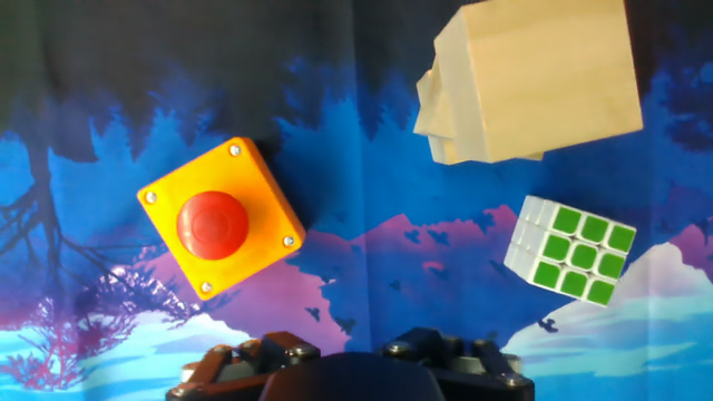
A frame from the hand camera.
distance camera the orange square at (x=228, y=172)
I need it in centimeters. 30.5cm
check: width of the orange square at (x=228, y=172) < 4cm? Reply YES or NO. NO
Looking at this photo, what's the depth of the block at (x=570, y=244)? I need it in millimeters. 322mm
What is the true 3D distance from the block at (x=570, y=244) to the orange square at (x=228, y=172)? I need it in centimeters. 21.9cm
